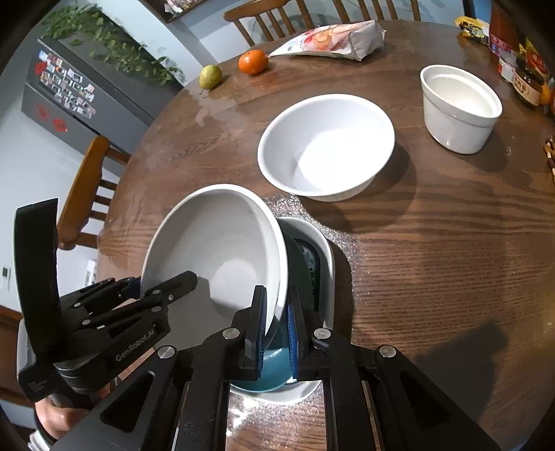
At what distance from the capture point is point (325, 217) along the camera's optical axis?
0.181m

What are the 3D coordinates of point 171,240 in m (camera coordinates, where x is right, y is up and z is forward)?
(-0.089, -0.003, 0.169)

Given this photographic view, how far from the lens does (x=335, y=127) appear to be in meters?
0.188

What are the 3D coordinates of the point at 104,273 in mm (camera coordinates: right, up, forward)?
(-368, -78, 348)

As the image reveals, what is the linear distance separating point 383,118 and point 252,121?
0.198 meters

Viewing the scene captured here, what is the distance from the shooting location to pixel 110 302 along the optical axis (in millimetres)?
140

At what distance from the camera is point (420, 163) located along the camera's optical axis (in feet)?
0.511

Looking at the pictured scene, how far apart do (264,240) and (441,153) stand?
18.6 centimetres

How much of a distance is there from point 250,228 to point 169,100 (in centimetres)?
144.5

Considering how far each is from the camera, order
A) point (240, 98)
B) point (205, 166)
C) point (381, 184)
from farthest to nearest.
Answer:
point (240, 98), point (205, 166), point (381, 184)

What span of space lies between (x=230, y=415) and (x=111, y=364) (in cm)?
14.1

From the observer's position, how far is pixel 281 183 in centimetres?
15.6

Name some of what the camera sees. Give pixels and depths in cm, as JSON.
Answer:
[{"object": "teal-lined bowl", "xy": [312, 264], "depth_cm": 16.0}]

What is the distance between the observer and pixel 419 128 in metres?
0.165

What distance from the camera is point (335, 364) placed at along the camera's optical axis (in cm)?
6.1

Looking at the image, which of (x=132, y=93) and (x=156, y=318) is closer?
(x=156, y=318)

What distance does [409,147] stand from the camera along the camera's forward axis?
0.541 ft

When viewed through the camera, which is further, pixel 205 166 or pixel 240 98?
pixel 240 98
